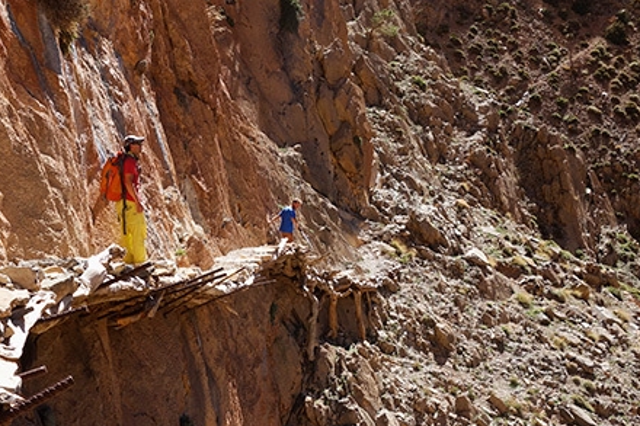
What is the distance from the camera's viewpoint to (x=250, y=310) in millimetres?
14439

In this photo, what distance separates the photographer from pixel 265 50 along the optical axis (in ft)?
71.2

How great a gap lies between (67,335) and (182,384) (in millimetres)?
2721

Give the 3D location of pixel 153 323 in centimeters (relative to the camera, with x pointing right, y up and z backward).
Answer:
(-218, -145, -1130)

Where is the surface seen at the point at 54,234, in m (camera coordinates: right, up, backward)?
(-3.28, -0.27, -10.63)

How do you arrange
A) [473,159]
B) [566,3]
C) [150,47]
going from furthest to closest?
[566,3] > [473,159] > [150,47]

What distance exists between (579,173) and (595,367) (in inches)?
349

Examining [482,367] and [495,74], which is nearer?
[482,367]

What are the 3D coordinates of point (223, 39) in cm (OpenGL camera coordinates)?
(-226, 402, -2050)

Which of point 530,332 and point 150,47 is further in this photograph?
point 530,332

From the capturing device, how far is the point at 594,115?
29.5 metres

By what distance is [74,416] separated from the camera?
29.4 ft

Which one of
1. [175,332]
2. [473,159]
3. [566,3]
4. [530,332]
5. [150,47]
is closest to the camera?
[175,332]

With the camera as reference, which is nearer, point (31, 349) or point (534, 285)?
point (31, 349)

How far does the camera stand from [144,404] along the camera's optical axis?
10614 mm

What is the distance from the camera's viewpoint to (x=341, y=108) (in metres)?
22.4

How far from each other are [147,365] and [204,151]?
6.71m

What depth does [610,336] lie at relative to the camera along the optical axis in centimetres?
2182

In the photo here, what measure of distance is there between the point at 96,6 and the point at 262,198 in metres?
5.51

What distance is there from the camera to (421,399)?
1654 cm

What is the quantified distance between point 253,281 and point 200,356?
146 centimetres

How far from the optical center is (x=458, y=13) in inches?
1248

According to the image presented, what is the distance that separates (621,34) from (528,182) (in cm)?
825
